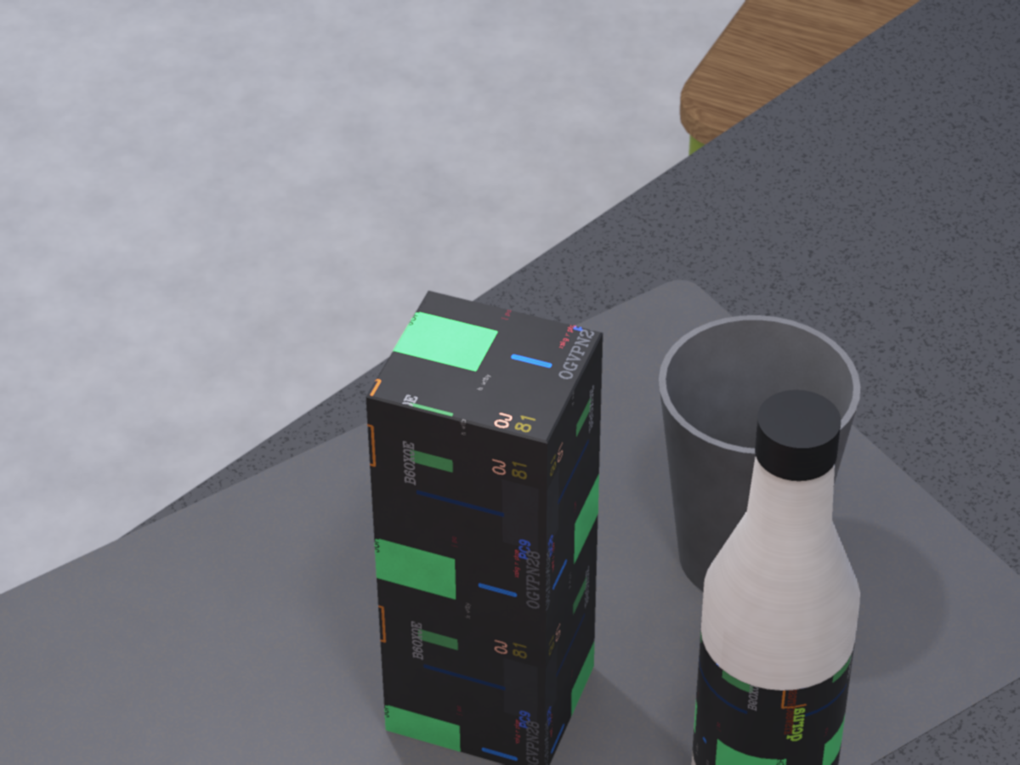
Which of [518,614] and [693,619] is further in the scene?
[693,619]

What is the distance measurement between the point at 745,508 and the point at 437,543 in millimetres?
161

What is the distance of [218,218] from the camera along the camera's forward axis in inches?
102.02

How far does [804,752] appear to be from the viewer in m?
1.026

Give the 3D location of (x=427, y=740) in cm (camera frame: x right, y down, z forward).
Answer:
(-3.6, 15.4, 112.2)

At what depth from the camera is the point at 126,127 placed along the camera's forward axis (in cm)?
269.9

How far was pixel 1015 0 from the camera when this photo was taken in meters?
1.519

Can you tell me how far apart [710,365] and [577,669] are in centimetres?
15.1

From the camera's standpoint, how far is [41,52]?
279.3 centimetres

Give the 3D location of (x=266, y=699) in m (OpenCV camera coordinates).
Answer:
(-0.107, 0.139, 1.142)

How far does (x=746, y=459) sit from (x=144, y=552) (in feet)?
0.960

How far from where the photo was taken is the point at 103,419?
238.6 centimetres

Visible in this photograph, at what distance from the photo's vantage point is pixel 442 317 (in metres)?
1.021

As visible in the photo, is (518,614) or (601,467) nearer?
(518,614)

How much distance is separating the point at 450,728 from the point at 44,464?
129.7 cm

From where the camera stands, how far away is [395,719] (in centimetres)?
112.0

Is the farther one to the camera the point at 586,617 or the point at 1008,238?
the point at 1008,238
